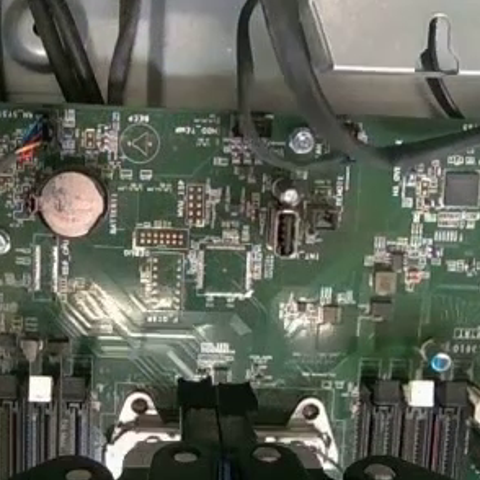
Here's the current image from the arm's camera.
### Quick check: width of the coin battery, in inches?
approx. 0.8 inches

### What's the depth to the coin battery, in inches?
approx. 7.9 inches

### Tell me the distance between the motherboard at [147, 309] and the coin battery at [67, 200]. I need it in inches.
approx. 1.7 inches

